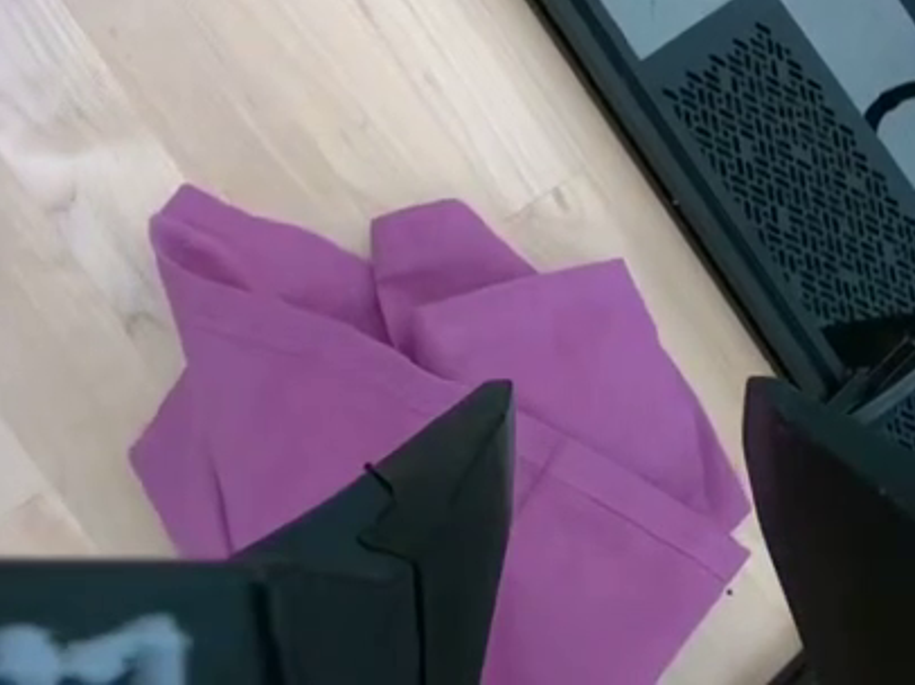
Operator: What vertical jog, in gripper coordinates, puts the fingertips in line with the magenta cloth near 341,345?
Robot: 4.7 cm down
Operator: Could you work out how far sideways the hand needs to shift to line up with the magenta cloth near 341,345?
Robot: 8.2 cm left
